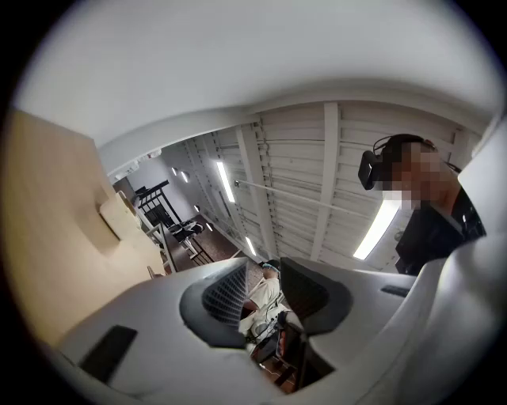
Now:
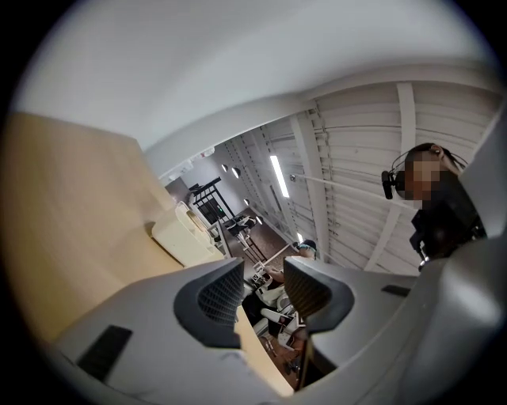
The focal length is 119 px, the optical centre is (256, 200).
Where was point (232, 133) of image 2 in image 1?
[177, 138]
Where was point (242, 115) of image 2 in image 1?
[189, 122]
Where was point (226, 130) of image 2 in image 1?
[171, 134]
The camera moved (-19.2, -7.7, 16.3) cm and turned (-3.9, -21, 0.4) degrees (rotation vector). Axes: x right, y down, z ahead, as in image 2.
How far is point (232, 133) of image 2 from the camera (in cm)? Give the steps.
In image 1: (177, 138)
Lens distortion: too large to triangulate
Depth by eye ≈ 113.1 cm
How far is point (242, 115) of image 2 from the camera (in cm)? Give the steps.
In image 1: (189, 122)
Lens distortion: too large to triangulate
Depth by eye ≈ 108.9 cm
